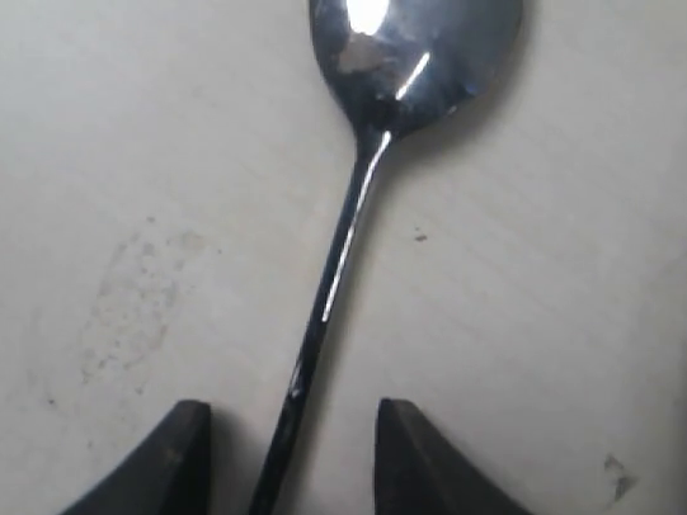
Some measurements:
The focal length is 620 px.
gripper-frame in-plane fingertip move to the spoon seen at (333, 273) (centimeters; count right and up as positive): (0.7, 3.1)
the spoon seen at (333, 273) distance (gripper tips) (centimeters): 3.4
